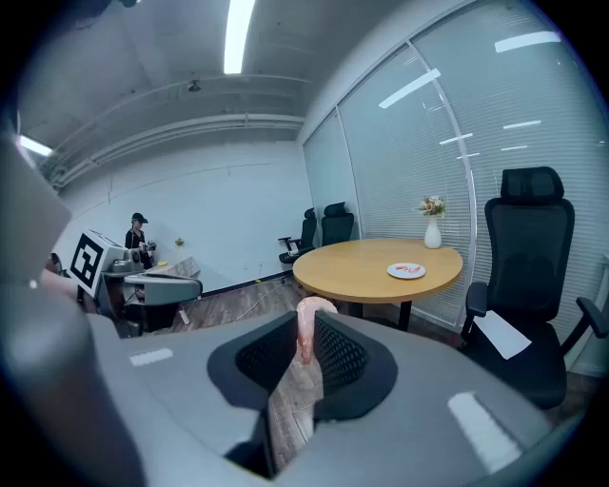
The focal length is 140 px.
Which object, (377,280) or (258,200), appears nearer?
(377,280)

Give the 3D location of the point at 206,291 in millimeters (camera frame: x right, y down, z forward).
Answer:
(-1725, 882, 2152)

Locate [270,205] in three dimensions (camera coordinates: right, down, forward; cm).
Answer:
(-61.5, -62.2, 245.2)

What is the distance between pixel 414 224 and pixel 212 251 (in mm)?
2729

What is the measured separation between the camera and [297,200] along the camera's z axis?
8.506 feet

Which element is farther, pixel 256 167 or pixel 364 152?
pixel 256 167

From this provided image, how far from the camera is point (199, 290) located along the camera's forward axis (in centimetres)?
17.1

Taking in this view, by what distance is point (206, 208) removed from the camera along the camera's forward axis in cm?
209.4

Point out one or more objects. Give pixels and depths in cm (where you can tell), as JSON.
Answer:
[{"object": "shrimp", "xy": [307, 327]}, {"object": "vase", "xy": [433, 232], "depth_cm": 68.0}, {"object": "plate", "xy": [406, 270], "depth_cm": 50.8}]

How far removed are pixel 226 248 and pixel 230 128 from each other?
1.973 m

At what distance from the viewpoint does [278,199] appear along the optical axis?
2482 mm

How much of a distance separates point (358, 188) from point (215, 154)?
2413 millimetres

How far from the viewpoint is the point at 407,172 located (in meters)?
0.937

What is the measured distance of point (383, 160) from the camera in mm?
1094

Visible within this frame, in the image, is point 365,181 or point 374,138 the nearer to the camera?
point 374,138

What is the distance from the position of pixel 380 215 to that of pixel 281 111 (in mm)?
2558

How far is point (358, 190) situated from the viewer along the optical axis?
1.489m

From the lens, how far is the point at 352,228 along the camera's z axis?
5.597 ft
